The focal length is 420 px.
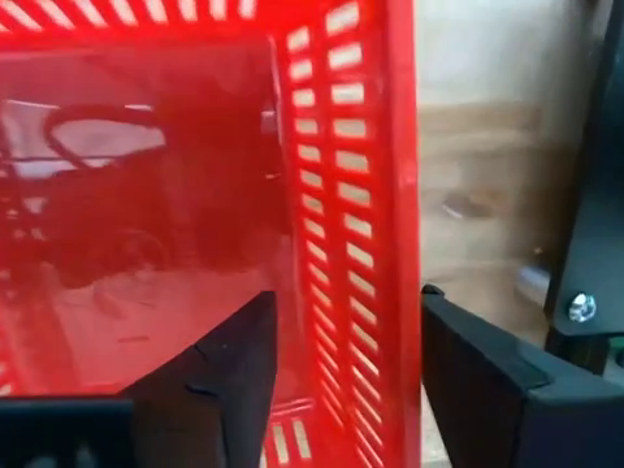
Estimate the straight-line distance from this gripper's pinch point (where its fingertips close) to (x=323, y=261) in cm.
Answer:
1.8

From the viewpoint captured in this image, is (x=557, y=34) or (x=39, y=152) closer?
(x=39, y=152)

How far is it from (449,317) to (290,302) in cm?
6.7

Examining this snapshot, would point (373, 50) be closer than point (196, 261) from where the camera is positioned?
Yes

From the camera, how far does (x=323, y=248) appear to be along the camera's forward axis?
0.393 ft

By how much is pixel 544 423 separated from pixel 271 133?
0.101 m

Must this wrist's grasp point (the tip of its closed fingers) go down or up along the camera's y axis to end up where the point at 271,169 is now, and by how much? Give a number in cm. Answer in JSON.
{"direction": "up", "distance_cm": 3.9}

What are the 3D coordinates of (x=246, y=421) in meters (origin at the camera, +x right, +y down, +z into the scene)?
(-0.011, 0.032, 0.071)

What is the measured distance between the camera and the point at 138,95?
11.8cm

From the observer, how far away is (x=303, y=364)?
152 mm

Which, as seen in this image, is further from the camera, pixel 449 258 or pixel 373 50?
pixel 449 258

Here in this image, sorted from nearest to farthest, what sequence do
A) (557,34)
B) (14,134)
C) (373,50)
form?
1. (373,50)
2. (14,134)
3. (557,34)

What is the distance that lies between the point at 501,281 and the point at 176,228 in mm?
124

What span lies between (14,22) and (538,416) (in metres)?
0.138

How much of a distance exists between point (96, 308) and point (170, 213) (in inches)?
1.53

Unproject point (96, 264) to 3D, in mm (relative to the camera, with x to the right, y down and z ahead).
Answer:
(-66, 9, 128)

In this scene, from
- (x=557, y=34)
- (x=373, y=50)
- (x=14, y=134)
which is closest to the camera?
(x=373, y=50)

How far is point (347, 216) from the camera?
101 mm

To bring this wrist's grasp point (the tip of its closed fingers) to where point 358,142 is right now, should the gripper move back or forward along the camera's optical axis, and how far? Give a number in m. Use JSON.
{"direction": "back", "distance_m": 0.020}

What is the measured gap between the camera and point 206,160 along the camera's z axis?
12.6 centimetres

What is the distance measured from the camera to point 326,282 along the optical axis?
0.403 ft

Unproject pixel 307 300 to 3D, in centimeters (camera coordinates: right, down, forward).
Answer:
(-0.2, 2.3, 14.2)

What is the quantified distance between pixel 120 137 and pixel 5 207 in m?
0.038

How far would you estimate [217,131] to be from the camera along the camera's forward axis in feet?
0.409

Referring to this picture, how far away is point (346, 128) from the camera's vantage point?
0.093 metres

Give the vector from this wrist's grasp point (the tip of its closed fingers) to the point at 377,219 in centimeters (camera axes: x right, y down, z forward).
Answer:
(0.4, -2.2, -2.2)

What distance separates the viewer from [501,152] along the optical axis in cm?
15.1
